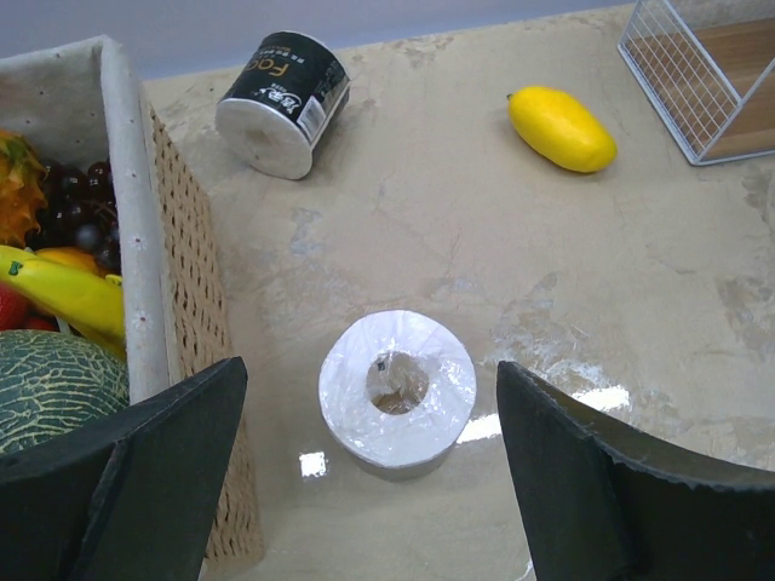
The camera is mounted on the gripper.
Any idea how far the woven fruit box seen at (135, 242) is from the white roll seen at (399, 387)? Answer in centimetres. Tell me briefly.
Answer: About 17.2 centimetres, straight-line.
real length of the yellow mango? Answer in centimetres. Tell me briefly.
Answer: Looks like 11.4 centimetres.
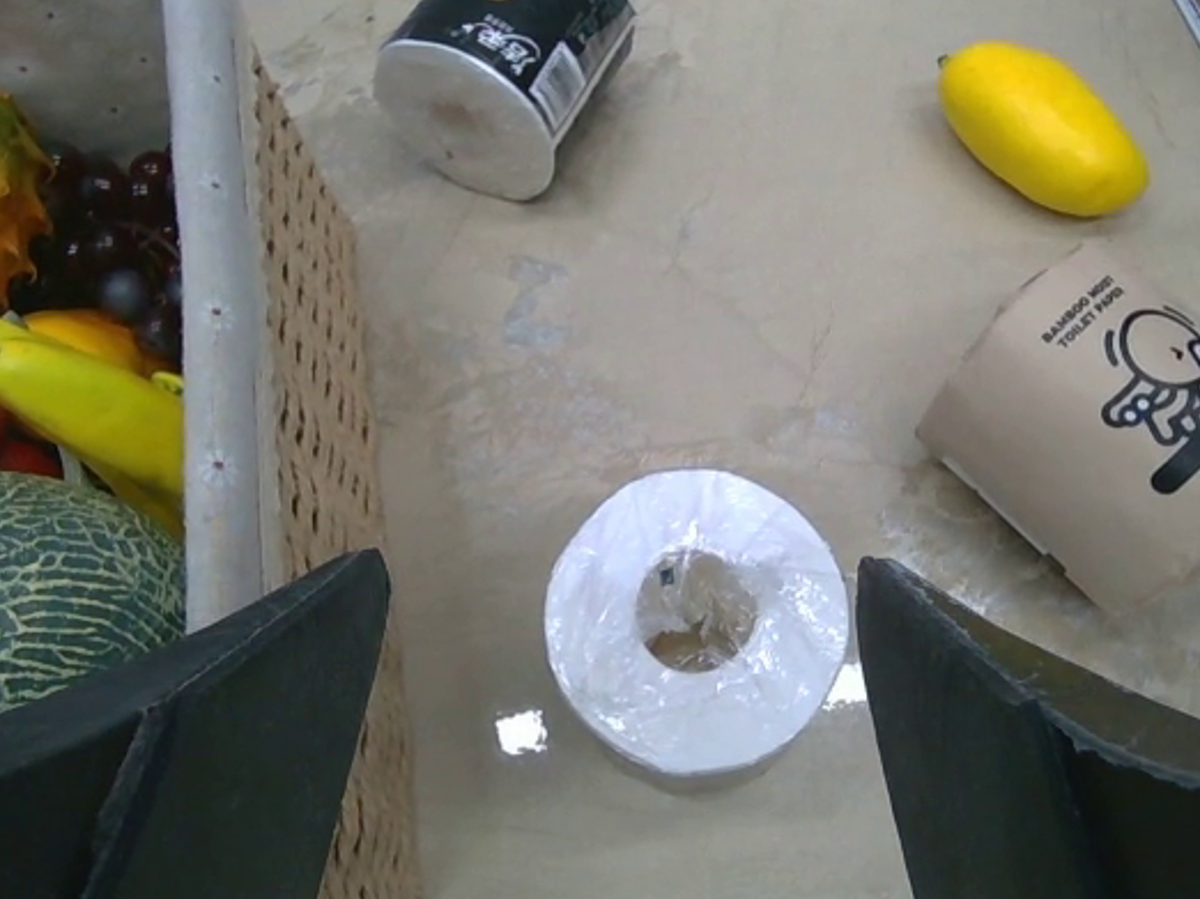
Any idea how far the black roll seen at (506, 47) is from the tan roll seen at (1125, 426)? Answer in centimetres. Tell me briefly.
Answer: About 31.2 centimetres, straight-line.
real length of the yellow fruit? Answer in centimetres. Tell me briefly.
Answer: Looks like 11.9 centimetres.
